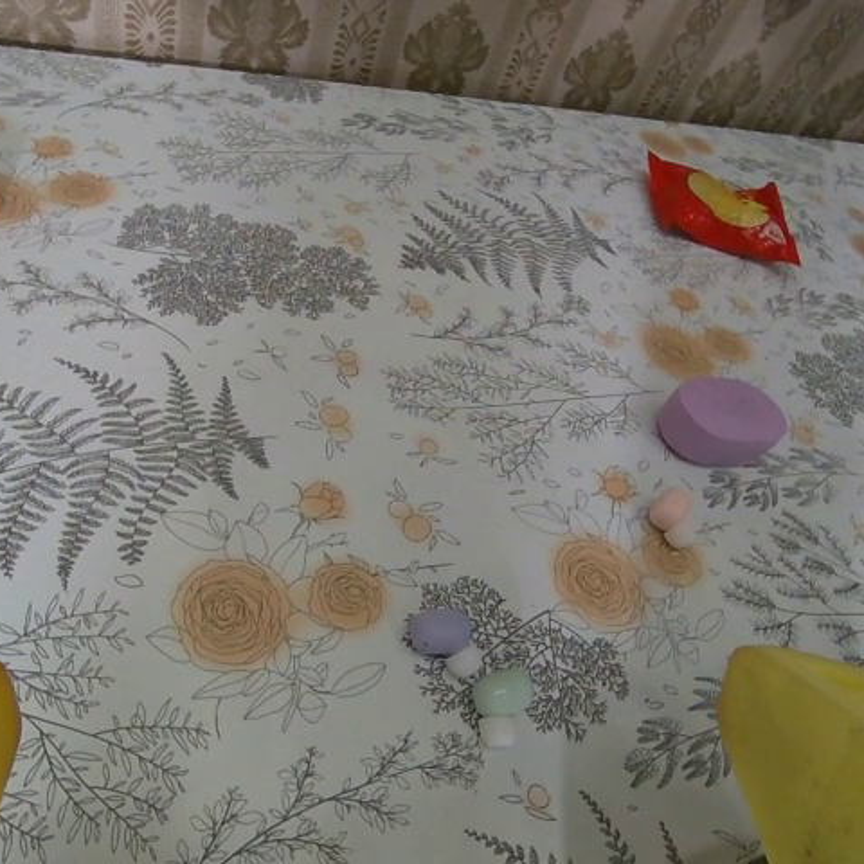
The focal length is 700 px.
1. To tow the red wrapper toward the nearer side edge of the picture, do you pull it left? Format: JSON
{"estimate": "no"}
2. Would the lilac charging case located at (717, 422) be on the right or left hand side of a person facing the camera head-on? Format: JSON
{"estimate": "left"}
3. Starting at the middle of the photo, does the path to the red wrapper head away from or towards the right border? Format: JSON
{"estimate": "towards"}
4. Would turning the camera right swing it away from or toward the lilac charging case located at (717, 422)? Format: JSON
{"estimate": "toward"}
